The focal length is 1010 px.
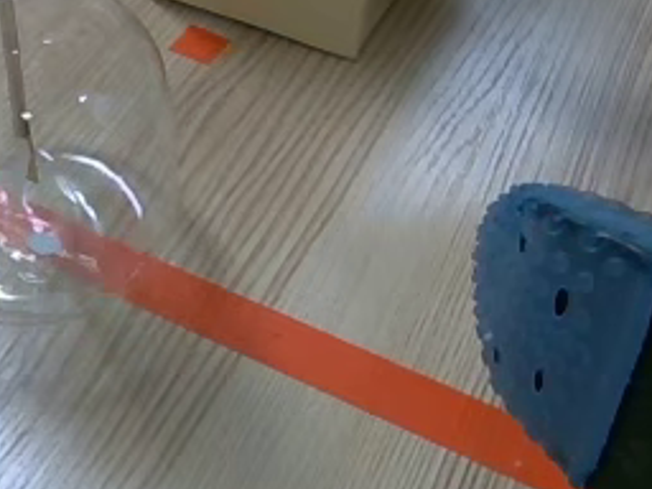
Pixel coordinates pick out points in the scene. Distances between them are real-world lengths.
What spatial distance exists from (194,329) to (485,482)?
9.7 centimetres

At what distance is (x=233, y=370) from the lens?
31.1cm

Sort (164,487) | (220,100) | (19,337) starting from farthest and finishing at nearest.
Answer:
(220,100) → (19,337) → (164,487)

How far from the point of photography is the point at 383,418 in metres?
0.306

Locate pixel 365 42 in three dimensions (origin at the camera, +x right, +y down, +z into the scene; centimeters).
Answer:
(1.5, -8.3, 41.5)

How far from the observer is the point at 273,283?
33.3cm

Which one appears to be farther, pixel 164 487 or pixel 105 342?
pixel 105 342

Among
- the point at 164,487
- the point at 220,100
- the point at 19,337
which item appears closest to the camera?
the point at 164,487

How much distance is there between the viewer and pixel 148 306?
0.322 m

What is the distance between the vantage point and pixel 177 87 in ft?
1.273

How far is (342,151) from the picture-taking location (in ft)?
1.231

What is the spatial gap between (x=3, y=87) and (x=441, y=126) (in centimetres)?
18.3

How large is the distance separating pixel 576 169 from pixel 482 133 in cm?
3.5

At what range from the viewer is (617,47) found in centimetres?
42.6

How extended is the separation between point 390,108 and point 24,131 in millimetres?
167

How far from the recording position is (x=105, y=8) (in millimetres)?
279

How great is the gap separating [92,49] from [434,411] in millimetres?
146

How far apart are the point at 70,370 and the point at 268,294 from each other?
6.9cm

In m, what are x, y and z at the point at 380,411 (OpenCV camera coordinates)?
(0.015, 0.049, 0.308)

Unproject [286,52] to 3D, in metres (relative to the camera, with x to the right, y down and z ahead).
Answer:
(-0.017, -0.078, 0.407)

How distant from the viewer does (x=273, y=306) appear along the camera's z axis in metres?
0.327
